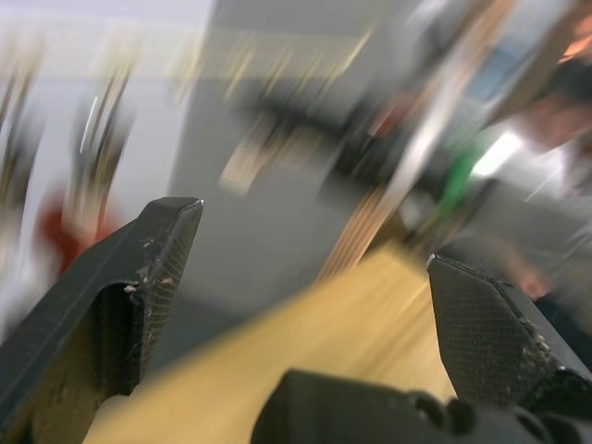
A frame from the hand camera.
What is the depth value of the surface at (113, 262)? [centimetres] ~6.2 centimetres.
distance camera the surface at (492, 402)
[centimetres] ~6.7 centimetres.
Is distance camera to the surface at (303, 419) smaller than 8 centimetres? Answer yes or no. Yes.
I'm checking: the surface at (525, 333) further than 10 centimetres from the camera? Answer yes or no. No.
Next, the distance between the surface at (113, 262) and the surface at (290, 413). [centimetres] ~4.2 centimetres.
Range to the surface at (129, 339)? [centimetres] ~6.2 centimetres.
